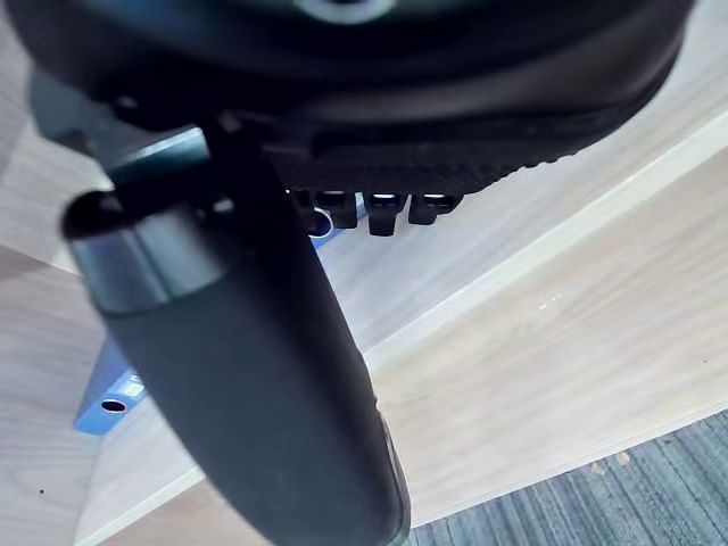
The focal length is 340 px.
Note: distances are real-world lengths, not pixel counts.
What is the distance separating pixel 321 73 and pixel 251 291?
31mm

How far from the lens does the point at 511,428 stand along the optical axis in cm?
48.0

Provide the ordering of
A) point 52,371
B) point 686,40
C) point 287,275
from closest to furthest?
point 287,275, point 686,40, point 52,371

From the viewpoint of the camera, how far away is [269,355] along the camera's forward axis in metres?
0.050

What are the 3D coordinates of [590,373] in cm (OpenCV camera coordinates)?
(28.3, 12.5, 43.9)

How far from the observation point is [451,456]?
1.714ft

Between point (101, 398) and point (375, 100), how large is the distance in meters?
0.480

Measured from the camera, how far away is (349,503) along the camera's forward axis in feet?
0.213

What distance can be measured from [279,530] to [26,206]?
0.574 metres

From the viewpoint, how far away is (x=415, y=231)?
0.600 ft

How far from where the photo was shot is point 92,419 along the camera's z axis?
40.7 cm

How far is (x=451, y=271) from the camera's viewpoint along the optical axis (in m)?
0.155

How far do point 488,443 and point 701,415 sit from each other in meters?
0.247

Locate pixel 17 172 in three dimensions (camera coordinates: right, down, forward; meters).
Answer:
(-0.412, -0.122, 0.393)

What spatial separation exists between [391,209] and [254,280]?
0.315ft

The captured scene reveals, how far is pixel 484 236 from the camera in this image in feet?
0.491

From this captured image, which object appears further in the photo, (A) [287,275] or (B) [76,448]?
(B) [76,448]

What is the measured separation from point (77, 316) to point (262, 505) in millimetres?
586

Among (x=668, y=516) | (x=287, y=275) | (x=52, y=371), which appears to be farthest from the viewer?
(x=52, y=371)

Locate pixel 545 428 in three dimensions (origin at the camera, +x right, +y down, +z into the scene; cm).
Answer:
(23.2, 20.1, 45.4)

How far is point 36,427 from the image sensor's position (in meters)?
0.390

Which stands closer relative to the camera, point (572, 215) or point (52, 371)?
point (572, 215)

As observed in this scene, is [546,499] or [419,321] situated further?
[546,499]
